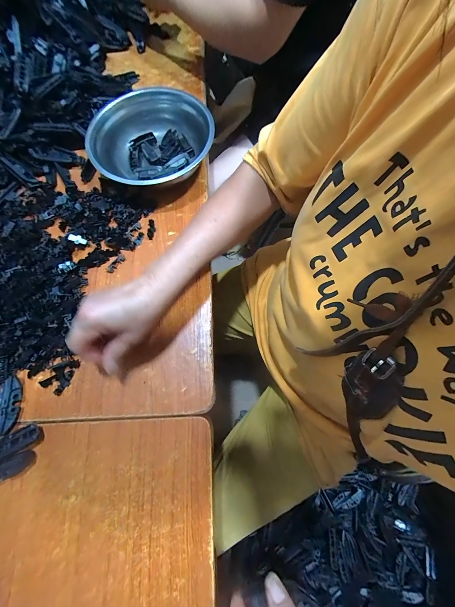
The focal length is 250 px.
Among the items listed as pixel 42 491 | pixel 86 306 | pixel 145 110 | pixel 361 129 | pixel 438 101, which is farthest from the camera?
pixel 145 110

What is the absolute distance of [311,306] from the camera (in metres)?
0.265

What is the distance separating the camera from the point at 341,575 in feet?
1.845

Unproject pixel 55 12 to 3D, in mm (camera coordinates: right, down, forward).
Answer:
(-340, -574, 490)

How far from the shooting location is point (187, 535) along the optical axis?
0.948 feet

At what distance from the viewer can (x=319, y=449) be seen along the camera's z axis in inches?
15.26

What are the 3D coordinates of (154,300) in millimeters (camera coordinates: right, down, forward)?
(-83, -3, 282)

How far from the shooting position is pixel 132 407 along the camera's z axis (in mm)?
330

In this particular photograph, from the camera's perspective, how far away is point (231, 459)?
1.357 ft

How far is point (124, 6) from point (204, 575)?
3.480ft

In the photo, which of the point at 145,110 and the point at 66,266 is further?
the point at 145,110

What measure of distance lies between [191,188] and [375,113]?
1.029 ft

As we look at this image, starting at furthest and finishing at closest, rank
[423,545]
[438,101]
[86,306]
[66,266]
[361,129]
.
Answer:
[423,545]
[66,266]
[86,306]
[361,129]
[438,101]

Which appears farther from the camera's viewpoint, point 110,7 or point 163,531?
point 110,7

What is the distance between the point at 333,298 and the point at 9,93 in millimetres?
620

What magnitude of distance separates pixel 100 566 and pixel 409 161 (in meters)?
0.499

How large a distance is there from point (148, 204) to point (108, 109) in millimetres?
174

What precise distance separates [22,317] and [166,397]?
0.229 m

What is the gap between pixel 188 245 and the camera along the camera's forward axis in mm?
296

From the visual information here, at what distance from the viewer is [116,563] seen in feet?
0.939

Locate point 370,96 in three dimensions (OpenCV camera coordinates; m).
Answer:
(0.103, -0.148, 0.178)

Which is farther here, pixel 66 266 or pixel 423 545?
pixel 423 545

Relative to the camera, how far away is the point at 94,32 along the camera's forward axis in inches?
20.54
